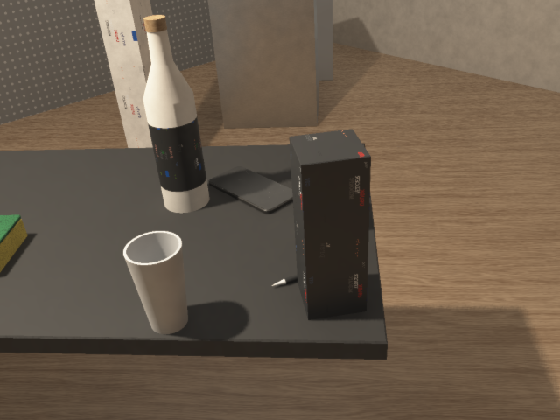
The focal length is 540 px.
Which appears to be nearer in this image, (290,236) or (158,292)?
(158,292)

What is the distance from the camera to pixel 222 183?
3.121 feet

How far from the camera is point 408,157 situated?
2494 mm

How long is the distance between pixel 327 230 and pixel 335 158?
85mm

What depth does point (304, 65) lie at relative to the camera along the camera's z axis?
269.0 centimetres

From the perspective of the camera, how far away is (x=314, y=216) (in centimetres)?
58.3

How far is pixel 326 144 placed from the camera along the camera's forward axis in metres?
0.584

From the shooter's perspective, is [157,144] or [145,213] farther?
[145,213]

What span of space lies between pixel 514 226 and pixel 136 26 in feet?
5.038

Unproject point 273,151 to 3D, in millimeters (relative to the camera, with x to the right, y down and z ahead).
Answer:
(-13, -114, 1064)

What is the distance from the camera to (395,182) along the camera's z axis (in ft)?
7.580

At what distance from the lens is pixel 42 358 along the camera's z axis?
62.00 inches

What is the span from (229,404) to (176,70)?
924 mm

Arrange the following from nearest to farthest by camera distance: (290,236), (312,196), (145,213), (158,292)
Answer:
(312,196), (158,292), (290,236), (145,213)

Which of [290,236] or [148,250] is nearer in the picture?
[148,250]

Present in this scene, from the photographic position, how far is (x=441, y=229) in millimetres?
1996

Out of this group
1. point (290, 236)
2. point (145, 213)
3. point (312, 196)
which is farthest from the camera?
point (145, 213)

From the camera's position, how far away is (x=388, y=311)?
1651mm

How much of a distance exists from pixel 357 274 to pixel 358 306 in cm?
5.0

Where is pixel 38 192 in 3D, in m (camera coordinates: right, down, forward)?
(-0.437, -0.032, 0.984)

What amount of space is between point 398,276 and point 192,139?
1.128 metres

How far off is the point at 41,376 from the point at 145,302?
108.3 cm

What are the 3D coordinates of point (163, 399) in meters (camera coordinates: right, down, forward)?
(-0.305, 0.495, 1.423)
